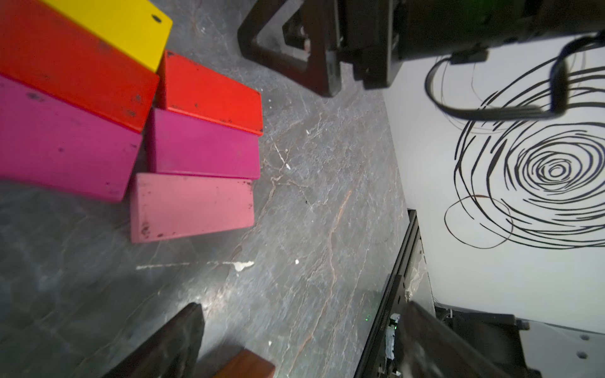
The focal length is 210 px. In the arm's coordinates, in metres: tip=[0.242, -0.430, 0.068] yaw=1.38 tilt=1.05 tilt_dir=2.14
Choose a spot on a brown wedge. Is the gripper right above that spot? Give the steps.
Brown wedge: pixel (245, 365)
Where the gripper would land: (225, 289)
Error right in the image ≈ 0.008 m
Error up in the image ≈ -0.039 m
Image right, in the arm's axes = (cos(yaw), sin(yaw)) = (cos(1.38), sin(1.38)) = (0.190, 0.982)
Image up, in the arm's axes = (-sin(yaw), cos(yaw)) = (-0.982, 0.190)
Move = error right × image right + error up × image up = 0.008 × (0.190, 0.982) + (-0.039) × (-0.982, 0.190) = (0.040, 0.000) m
Goal = tip + move = (0.242, -0.430) + (0.040, 0.000) = (0.282, -0.430) m
Distance to move = √(0.040² + 0.000²) = 0.040 m
Lined up (within 0.02 m)? 0.040 ≥ 0.02, so no
